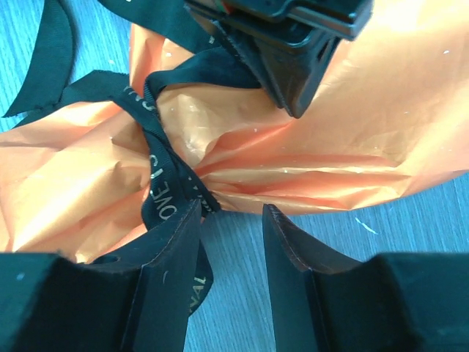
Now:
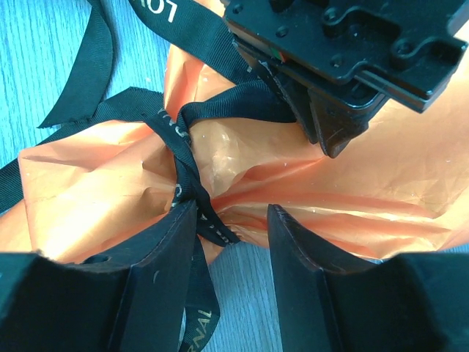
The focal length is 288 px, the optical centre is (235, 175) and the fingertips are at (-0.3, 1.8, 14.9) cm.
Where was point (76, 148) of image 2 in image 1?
[44, 131]
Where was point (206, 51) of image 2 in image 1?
[167, 26]
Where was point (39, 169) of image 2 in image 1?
[8, 153]
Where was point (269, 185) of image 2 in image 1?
[242, 152]
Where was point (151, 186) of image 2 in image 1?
[122, 160]
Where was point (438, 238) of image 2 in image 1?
[400, 185]
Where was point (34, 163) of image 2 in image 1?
[2, 149]
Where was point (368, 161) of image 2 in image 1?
[333, 121]
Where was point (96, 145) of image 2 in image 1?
[64, 127]
